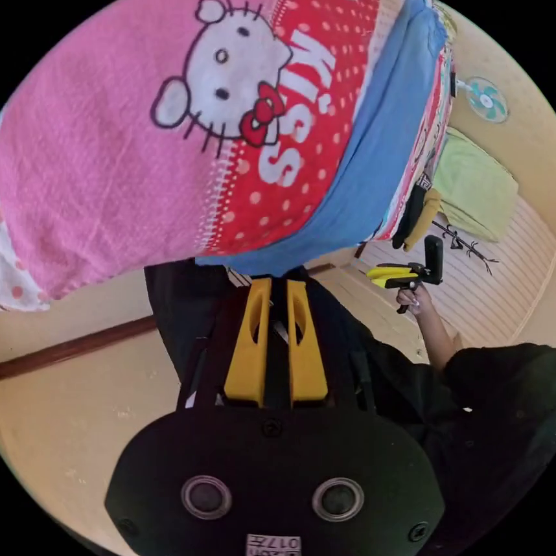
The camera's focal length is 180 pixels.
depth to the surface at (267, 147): 9.3 cm
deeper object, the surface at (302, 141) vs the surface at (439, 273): The surface at (439, 273)
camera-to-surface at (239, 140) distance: 8.0 cm
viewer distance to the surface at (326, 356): 7.3 cm
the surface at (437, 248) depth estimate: 33.4 cm
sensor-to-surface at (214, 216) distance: 10.4 cm
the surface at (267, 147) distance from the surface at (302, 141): 3.0 cm
